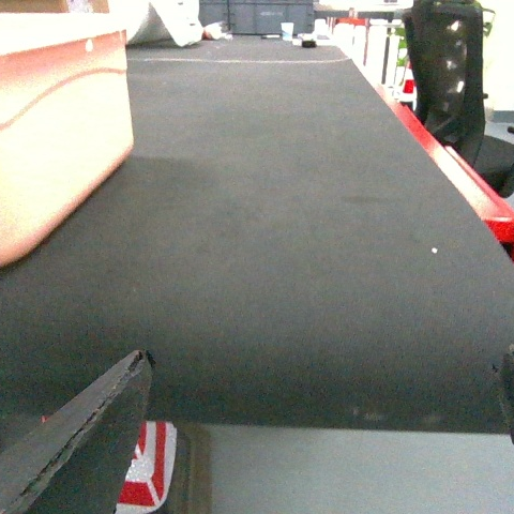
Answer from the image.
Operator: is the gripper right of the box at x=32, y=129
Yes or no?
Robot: yes
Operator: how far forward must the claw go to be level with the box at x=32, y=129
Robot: 0.21 meters
